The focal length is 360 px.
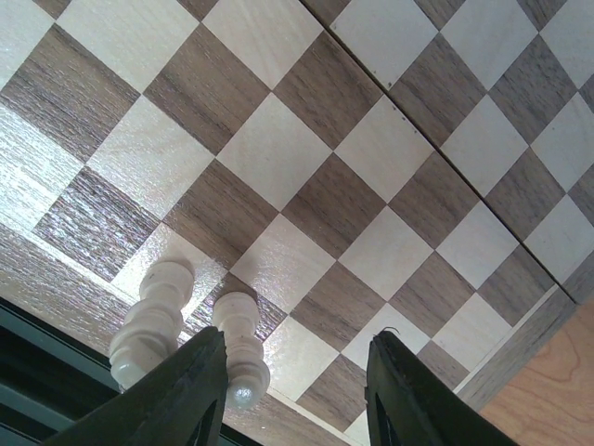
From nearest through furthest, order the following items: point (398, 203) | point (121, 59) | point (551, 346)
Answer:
point (121, 59) → point (398, 203) → point (551, 346)

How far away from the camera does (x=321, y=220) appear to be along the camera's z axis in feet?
0.460

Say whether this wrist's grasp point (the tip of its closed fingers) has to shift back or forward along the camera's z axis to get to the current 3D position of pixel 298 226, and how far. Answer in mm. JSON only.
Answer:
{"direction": "forward", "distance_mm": 44}

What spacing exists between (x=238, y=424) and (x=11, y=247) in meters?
0.112

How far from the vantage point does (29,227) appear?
0.399ft

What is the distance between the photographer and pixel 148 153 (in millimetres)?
123

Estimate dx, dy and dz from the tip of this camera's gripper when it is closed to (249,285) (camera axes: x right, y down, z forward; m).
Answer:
(-0.020, -0.009, 0.046)

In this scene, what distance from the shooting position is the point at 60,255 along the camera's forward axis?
0.126 meters

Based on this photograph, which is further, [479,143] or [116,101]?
[479,143]

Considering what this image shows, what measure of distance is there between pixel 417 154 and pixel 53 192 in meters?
0.131

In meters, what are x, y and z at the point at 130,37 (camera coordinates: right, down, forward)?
(-0.053, -0.058, 0.114)

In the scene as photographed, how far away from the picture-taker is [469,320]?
165 millimetres

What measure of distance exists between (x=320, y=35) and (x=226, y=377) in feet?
0.367

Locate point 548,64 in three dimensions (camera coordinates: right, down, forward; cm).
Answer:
(10.0, -6.3, 14.3)

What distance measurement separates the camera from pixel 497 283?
16.3 centimetres

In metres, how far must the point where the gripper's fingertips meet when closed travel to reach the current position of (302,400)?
0.078

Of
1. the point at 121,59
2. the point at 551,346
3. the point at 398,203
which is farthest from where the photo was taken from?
the point at 551,346

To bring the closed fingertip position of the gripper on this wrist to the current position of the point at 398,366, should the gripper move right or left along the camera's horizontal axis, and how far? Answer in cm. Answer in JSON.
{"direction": "right", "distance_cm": 1.9}

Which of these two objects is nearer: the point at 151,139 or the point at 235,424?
the point at 151,139

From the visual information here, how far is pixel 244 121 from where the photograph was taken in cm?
12.6

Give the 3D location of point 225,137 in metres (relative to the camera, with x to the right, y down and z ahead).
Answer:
(-0.025, -0.029, 0.126)

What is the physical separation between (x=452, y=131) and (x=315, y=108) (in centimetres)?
5.6

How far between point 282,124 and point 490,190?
0.091 meters

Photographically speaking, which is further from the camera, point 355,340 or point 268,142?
point 355,340

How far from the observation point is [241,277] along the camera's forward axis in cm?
14.0

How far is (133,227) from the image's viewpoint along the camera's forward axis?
12.8 centimetres

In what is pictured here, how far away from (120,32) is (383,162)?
9.9cm
